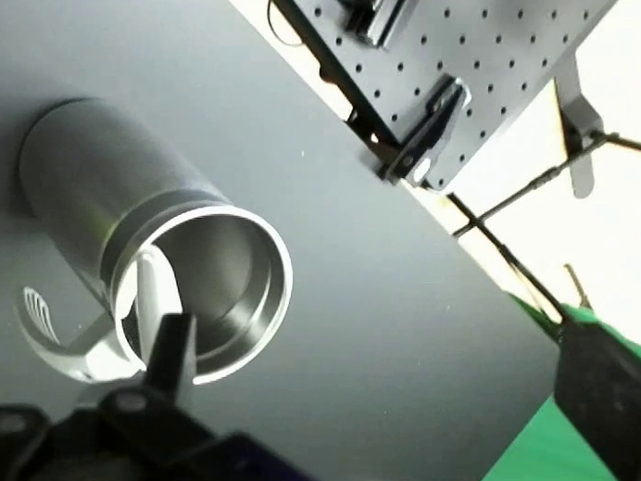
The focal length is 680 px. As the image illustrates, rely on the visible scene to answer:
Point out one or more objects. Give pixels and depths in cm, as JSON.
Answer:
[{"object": "perforated board", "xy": [489, 48], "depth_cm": 63.0}]

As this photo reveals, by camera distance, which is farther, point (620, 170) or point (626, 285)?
point (626, 285)

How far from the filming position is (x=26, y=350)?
1.635 feet

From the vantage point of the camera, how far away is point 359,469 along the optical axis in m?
0.745

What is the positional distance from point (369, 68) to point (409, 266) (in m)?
0.205

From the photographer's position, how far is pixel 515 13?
2.075 ft

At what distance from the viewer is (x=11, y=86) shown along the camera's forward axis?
1.415 feet

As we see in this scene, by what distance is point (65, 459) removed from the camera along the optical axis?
105 millimetres

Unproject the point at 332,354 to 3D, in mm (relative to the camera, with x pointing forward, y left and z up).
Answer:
(664, -10, -111)

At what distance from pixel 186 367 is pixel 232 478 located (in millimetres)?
47

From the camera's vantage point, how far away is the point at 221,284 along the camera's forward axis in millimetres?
336

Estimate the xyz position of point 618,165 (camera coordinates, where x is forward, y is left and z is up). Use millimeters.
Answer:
(2178, -896, 226)

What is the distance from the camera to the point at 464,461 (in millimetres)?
839

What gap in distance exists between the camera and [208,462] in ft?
0.296

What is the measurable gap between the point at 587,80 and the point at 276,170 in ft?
5.441

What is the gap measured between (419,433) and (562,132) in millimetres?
1371

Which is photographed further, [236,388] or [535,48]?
[535,48]

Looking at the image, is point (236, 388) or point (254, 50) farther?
point (236, 388)
